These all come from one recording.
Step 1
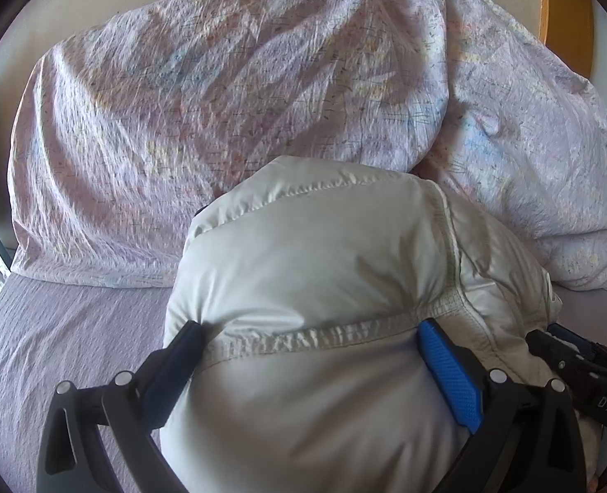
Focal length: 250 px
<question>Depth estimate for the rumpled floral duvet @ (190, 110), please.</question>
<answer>Approx. 14.9 centimeters</answer>
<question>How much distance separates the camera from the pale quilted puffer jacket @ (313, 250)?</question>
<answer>Approx. 10.1 centimeters</answer>
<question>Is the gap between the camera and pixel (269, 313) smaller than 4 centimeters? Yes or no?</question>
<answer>No</answer>
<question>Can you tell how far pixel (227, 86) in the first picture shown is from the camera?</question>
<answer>Approx. 15.0 centimeters</answer>
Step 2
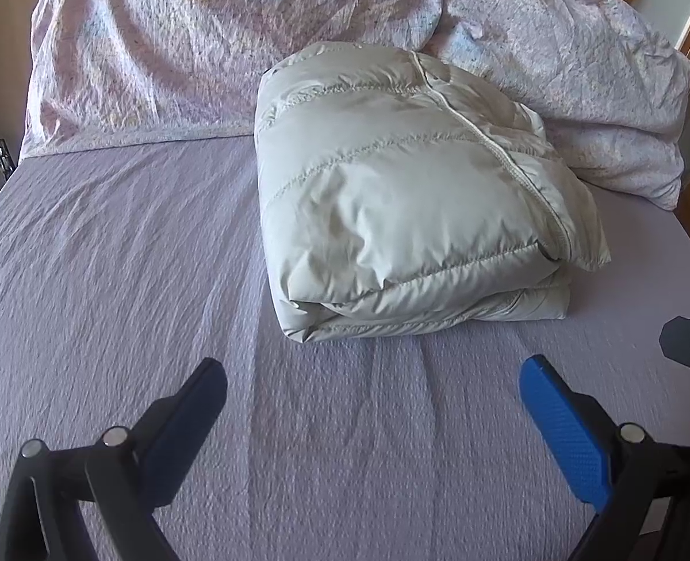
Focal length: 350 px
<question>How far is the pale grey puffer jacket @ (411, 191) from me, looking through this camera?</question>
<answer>Approx. 21.6 centimeters</answer>
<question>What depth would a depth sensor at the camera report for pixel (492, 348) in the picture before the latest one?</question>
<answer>Approx. 9.0 centimeters</answer>
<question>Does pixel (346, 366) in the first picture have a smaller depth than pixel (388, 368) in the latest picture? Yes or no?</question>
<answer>Yes</answer>
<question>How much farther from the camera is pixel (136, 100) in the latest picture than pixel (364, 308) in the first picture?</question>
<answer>24.5 centimeters</answer>
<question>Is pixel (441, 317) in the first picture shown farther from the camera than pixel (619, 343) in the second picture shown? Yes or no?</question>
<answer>No</answer>
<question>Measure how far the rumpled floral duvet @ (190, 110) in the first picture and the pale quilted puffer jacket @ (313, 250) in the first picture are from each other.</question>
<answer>Approx. 13.9 centimeters</answer>
